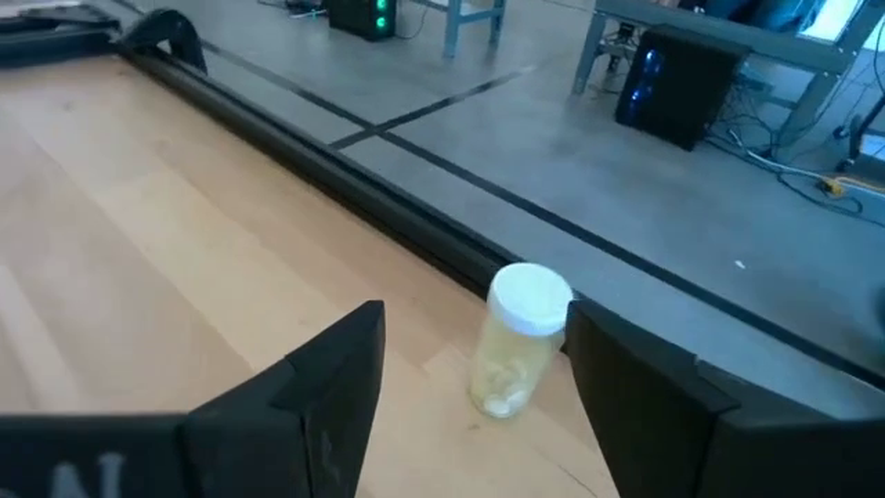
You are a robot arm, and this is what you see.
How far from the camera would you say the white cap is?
The camera is 5.7 in from the white cap.

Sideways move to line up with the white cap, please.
From here, 0.8 in to the right.

